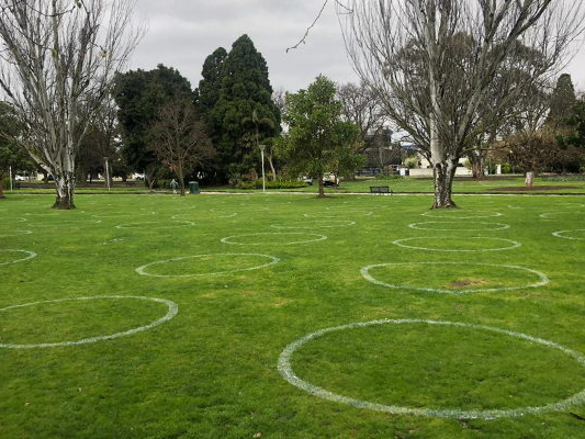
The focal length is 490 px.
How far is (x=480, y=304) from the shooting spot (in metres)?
5.78

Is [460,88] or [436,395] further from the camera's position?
[460,88]

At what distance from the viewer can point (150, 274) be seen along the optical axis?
8.05 meters

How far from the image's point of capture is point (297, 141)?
28.0 metres

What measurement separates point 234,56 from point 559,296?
51.9 meters

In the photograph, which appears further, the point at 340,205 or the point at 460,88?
the point at 340,205

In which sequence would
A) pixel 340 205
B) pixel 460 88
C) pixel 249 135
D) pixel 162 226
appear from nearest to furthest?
pixel 162 226, pixel 460 88, pixel 340 205, pixel 249 135

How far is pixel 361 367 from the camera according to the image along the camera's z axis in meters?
4.04

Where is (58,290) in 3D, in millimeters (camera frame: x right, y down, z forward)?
(-3440, 1042, 7107)

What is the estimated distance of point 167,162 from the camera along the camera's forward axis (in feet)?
151

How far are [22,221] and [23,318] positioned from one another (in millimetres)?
14512

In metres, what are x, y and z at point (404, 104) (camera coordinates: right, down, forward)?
(4.75, -4.87, 20.81)

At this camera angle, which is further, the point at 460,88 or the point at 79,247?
the point at 460,88

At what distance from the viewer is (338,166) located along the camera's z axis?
28.2 metres

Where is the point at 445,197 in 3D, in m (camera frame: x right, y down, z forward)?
(6.12, -0.90, 19.70)

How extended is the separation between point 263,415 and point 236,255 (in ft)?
21.5

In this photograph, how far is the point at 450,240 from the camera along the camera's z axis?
10.9 meters

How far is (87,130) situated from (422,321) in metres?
27.3

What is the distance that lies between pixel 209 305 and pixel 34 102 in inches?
891

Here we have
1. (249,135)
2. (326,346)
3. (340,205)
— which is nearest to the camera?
(326,346)

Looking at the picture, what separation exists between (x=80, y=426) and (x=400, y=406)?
84.7 inches

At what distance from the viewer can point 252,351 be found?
4447mm

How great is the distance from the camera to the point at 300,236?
1232 cm
